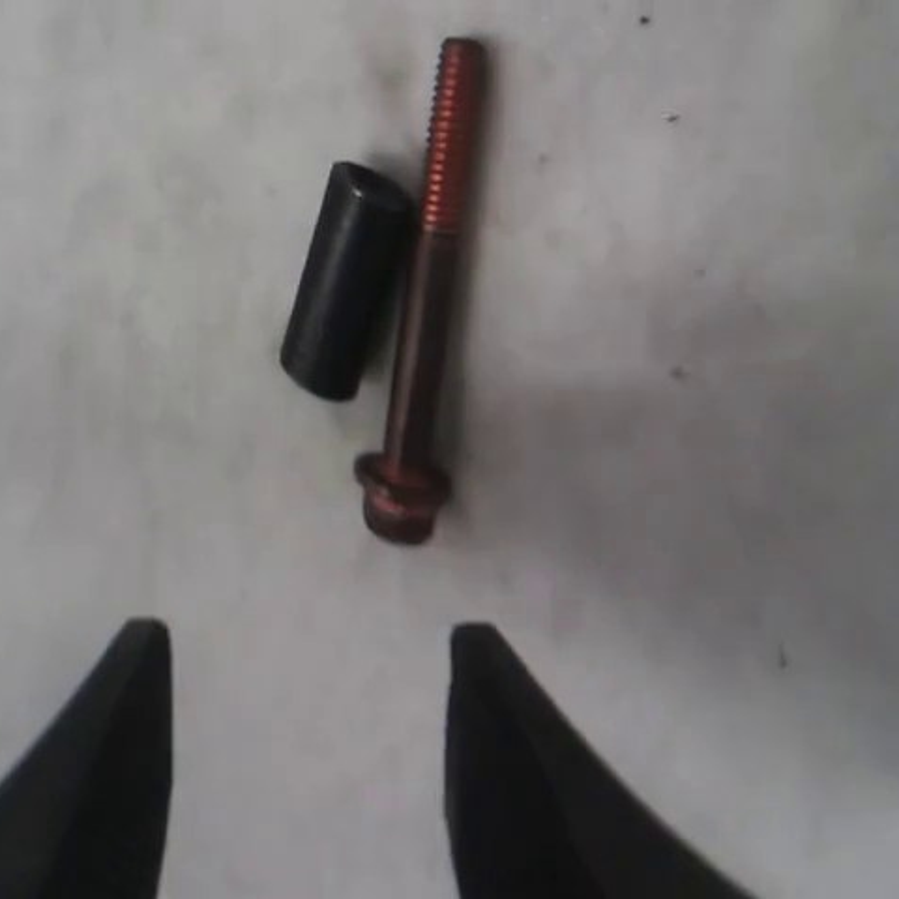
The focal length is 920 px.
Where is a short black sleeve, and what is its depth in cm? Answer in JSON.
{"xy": [343, 280], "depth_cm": 17.9}
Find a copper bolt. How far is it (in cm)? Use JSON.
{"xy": [424, 280], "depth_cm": 17.8}
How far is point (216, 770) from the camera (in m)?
0.233
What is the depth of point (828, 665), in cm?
16.4
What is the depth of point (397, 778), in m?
0.208
